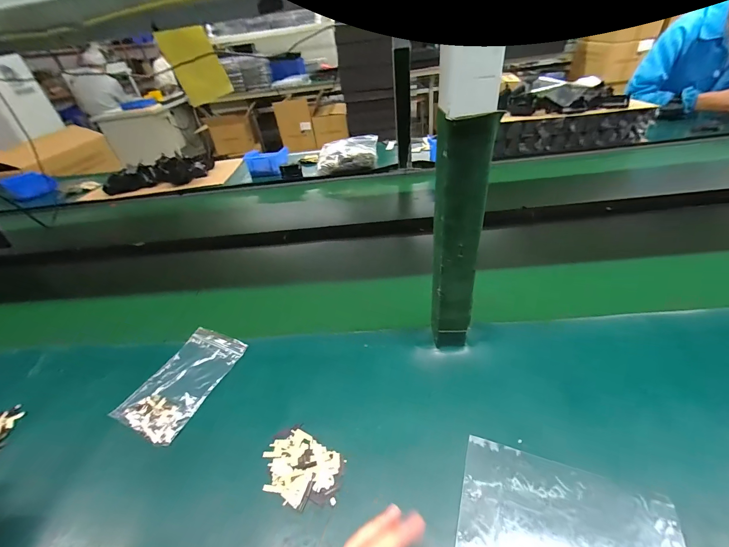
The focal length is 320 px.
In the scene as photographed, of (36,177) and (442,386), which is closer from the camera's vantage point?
(442,386)

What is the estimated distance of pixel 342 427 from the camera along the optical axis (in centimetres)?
37.3

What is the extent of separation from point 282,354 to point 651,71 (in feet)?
4.589

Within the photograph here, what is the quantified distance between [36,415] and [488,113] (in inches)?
23.96

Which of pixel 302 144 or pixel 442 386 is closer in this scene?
pixel 442 386

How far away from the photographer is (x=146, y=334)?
0.458m

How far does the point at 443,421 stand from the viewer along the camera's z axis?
36.9 cm

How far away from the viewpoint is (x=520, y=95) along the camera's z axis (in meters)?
0.912

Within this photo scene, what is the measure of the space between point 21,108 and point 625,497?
201.9 centimetres

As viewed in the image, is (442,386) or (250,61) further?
(250,61)

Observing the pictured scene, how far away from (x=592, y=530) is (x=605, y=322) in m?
0.250

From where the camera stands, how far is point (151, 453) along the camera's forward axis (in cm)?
36.3

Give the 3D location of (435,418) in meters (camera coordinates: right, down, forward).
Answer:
(0.084, 0.170, 0.373)

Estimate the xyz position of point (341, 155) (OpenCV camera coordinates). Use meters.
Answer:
(-0.066, -0.341, 0.917)

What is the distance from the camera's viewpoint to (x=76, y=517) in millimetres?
322

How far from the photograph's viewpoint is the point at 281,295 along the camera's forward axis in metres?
0.637

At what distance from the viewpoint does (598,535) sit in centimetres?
27.7

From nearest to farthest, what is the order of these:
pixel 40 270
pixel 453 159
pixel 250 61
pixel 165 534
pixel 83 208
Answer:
pixel 453 159
pixel 165 534
pixel 40 270
pixel 83 208
pixel 250 61

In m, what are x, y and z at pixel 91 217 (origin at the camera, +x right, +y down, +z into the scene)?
(-0.676, -0.140, 0.788)

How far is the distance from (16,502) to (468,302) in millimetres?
526

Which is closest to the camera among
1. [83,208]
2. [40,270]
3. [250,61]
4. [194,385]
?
[194,385]

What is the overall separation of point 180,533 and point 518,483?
1.089 ft

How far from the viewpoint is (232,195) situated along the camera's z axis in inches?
44.82
